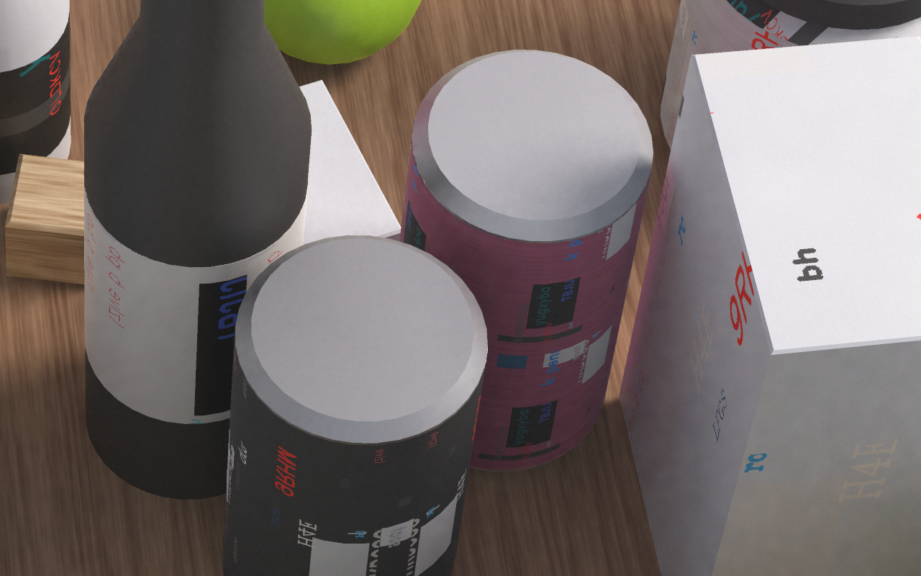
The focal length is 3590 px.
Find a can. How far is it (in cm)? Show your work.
Position in the image: (352, 413)
Edge pixels: (231, 402), (477, 415)
Size in pixels = sqrt((477 - 231)**2 + (415 - 402)**2) = 246 px
True size ~ 6.5 cm
Distance = focal length * true size / size in pixels = 3590 * 6.5 / 246 = 94.9 cm
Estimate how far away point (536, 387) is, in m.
1.017
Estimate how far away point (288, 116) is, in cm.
93.2
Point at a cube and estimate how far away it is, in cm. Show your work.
Position in the image: (46, 220)
Edge pixels: (44, 157), (44, 279)
Size in pixels = 279 - 157 = 122 px
True size ~ 3.7 cm
Distance = focal length * true size / size in pixels = 3590 * 3.7 / 122 = 108.9 cm
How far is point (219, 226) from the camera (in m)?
0.936
